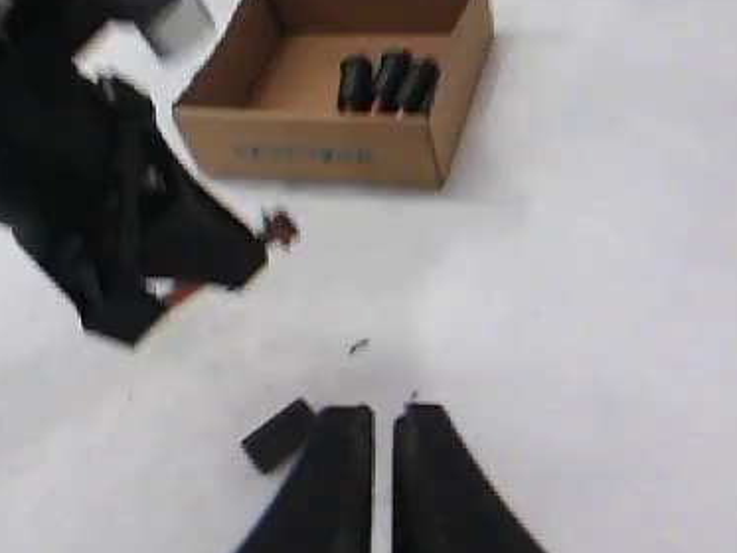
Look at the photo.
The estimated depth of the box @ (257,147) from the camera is 52.0 cm.
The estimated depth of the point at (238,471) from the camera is 42.4 cm.
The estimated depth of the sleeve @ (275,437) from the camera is 41.9 cm.
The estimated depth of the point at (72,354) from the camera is 49.1 cm.
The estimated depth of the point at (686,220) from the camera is 45.9 cm.
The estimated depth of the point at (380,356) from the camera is 44.6 cm.
